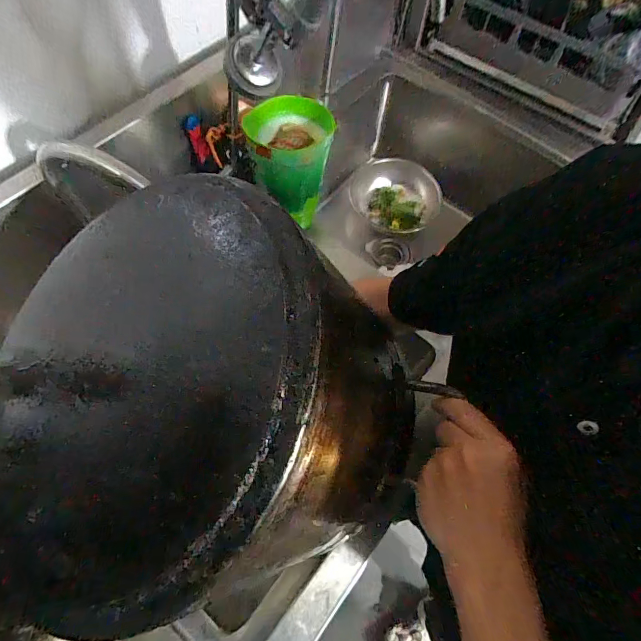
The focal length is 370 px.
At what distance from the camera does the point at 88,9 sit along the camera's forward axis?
0.513m

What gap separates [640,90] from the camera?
0.841 metres

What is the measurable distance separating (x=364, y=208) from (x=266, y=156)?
0.521 m

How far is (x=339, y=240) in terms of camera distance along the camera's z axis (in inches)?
41.12

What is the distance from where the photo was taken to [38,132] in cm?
54.5

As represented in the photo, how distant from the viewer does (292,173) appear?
0.600 m

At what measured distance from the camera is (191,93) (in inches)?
23.34

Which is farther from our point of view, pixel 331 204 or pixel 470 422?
pixel 331 204

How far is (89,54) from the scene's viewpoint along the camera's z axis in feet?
1.802

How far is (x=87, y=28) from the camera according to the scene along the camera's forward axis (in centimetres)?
53.0

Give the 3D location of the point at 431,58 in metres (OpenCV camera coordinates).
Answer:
(0.263, -0.623, 0.887)

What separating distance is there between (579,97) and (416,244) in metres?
0.477

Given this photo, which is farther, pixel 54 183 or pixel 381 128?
pixel 381 128

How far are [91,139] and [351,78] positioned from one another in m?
0.623

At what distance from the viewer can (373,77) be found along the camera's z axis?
0.891 meters

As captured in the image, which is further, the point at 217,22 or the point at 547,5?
the point at 547,5

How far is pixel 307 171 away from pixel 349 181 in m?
0.485

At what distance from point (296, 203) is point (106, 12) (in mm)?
373

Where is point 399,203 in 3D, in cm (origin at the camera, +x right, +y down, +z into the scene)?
(22.5, -33.2, 106.0)

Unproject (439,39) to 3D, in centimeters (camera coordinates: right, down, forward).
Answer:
(29.9, -70.5, 93.7)

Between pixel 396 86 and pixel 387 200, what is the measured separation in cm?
27.5

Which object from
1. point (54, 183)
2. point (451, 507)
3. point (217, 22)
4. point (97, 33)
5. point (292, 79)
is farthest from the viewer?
point (292, 79)

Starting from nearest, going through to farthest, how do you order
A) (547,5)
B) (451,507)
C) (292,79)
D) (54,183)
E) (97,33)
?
1. (451,507)
2. (54,183)
3. (97,33)
4. (292,79)
5. (547,5)
